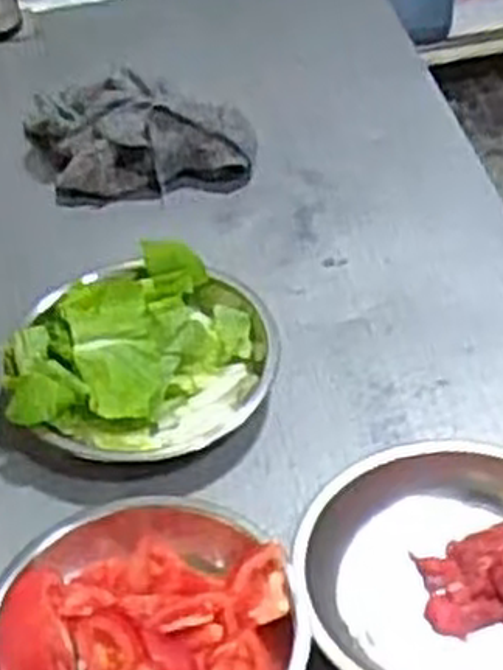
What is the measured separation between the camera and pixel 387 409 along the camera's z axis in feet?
2.024

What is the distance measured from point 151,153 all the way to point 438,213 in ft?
0.624

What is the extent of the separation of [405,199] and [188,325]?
200 millimetres

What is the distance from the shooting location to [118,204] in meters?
0.762

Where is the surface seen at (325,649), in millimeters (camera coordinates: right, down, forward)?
(33, 138, 484)

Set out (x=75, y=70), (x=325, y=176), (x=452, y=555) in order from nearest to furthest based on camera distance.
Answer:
(x=452, y=555), (x=325, y=176), (x=75, y=70)

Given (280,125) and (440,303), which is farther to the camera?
(280,125)

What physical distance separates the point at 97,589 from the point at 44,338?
6.13 inches

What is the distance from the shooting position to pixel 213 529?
549 millimetres

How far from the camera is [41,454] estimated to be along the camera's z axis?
0.589 m

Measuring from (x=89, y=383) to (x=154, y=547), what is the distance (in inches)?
3.89

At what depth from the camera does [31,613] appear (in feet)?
1.627

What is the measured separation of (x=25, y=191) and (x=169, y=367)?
0.241m

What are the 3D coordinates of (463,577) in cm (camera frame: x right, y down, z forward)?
(10.1, 11.5, 52.9)

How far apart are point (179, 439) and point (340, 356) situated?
11.2 centimetres

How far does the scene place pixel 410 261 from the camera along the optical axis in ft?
2.314

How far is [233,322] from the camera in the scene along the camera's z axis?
0.644 m

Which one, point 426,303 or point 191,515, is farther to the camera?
point 426,303

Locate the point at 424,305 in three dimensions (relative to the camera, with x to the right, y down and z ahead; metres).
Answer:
(0.103, -0.017, 0.681)

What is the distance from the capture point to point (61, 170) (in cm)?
76.5

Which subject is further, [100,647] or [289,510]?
[289,510]

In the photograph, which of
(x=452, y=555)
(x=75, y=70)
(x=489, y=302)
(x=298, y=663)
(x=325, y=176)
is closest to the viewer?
(x=298, y=663)

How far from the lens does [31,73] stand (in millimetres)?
869
